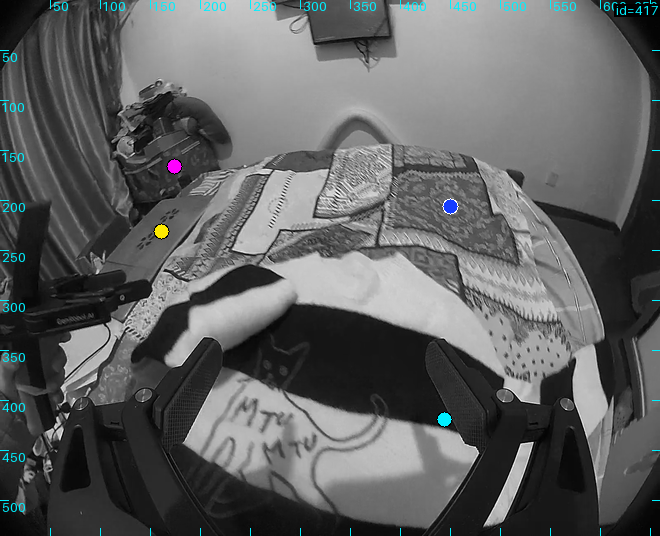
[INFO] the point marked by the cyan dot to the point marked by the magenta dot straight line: 165.0 cm
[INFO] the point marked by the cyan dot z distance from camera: 18.2 cm
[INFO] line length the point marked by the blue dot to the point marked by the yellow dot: 82.5 cm
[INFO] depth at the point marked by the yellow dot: 70.2 cm
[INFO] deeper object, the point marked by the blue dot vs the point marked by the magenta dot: the point marked by the magenta dot
